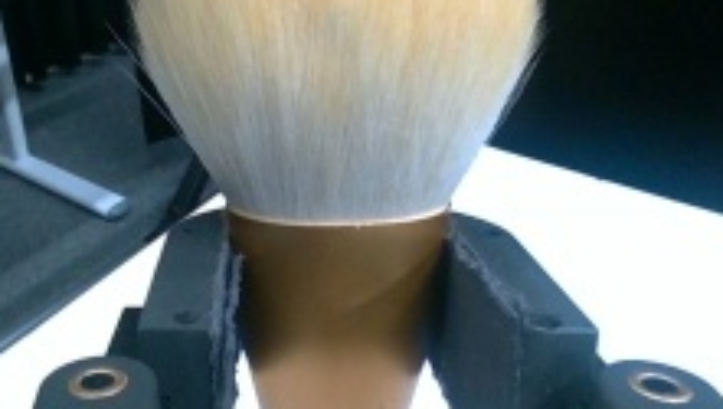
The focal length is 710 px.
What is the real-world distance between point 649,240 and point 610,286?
60 millimetres

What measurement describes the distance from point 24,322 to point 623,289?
1206 millimetres

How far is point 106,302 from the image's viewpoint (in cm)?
39.8

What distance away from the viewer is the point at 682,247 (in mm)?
453

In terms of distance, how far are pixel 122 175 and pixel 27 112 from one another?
0.482m

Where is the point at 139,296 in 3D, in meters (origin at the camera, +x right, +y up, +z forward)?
(-0.131, -0.054, 0.403)

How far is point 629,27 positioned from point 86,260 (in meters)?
1.205

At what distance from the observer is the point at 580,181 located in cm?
50.9

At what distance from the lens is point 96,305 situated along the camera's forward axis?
39.6 cm

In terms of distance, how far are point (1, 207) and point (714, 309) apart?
1582mm

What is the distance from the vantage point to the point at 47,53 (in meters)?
2.153

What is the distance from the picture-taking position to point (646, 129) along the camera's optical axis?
0.641 meters

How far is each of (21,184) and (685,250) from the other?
1608mm

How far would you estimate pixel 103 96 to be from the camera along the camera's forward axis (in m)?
2.113

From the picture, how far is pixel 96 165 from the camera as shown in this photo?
1.780 m

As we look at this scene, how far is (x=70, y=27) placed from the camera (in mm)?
2186

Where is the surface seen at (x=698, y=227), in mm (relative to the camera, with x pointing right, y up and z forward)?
(208, -15, 472)

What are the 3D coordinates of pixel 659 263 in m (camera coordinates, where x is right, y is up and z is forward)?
(0.172, -0.035, 0.438)
